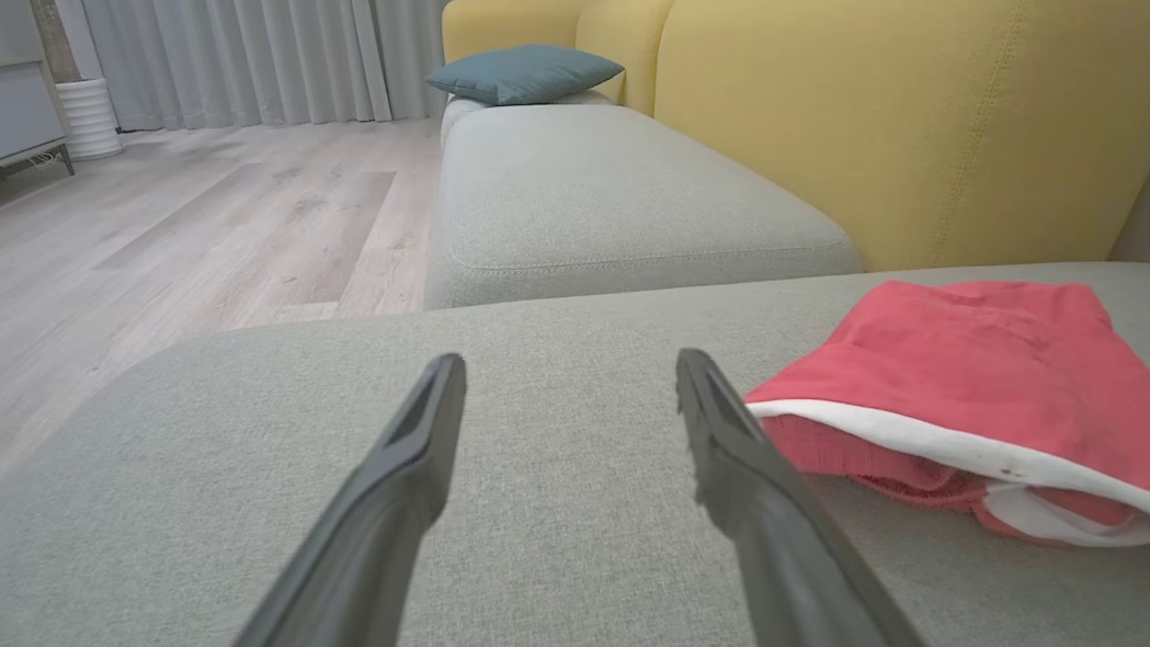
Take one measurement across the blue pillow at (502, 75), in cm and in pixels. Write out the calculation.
True size: about 65.2 cm
Endpoints: (426, 79), (622, 69)
Size in the image = sqrt((622 - 426)^2 + (79 - 69)^2) = 196 px
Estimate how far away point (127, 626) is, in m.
0.209
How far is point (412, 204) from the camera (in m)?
1.903
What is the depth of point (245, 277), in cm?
137.4
